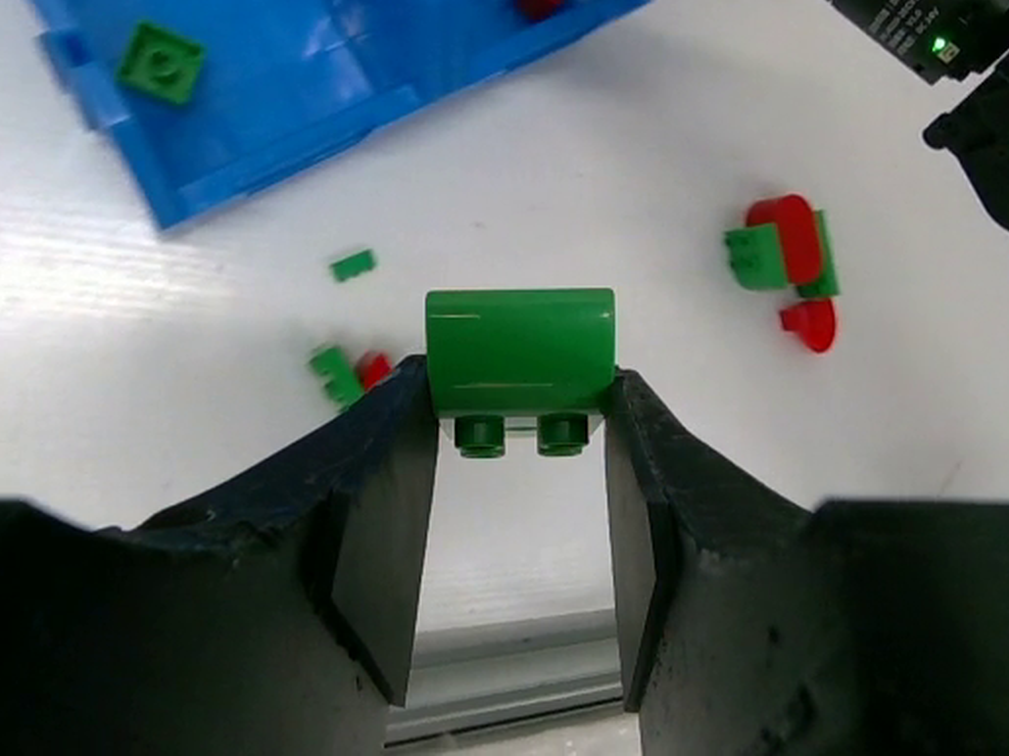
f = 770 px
Carrying the green brick at pixel (759,267) to the green lego at pixel (163,61) means a horizontal move to the left in the frame.
In this shot, the vertical image direction of the green brick at pixel (759,267) with respect to the green lego at pixel (163,61) is down.
